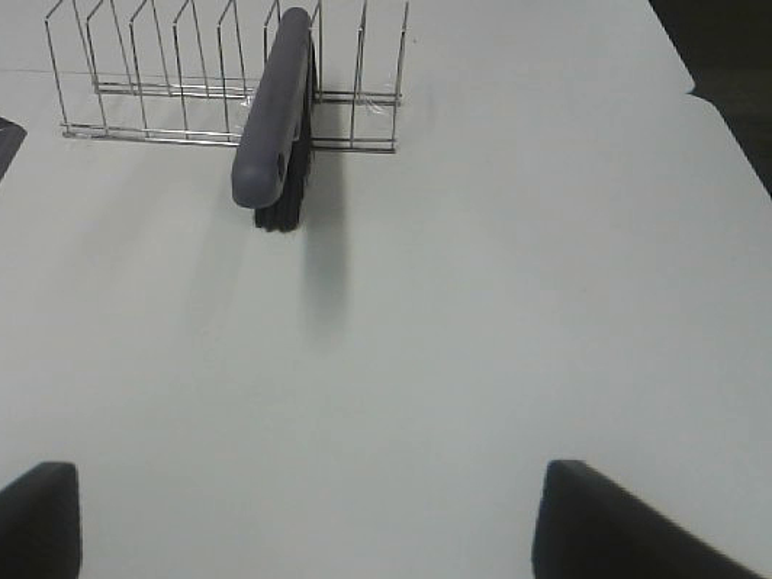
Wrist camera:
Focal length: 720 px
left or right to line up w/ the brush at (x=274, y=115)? Left.
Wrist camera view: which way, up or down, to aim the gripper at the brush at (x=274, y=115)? Up.
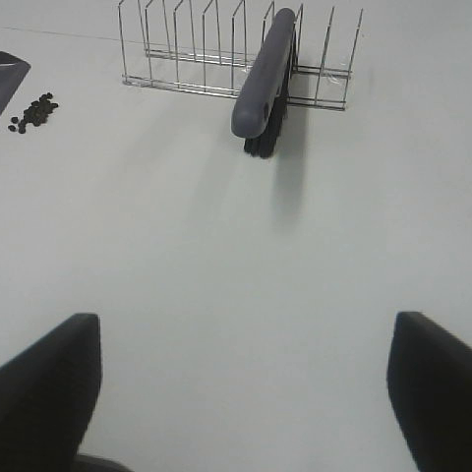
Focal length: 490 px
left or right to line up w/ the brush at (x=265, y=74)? Right.
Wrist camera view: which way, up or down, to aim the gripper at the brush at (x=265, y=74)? Up.
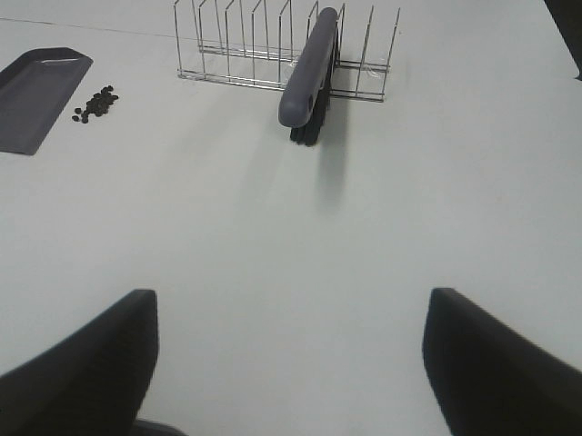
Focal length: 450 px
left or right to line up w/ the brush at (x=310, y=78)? Right.
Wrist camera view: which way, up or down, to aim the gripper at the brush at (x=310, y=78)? Up.
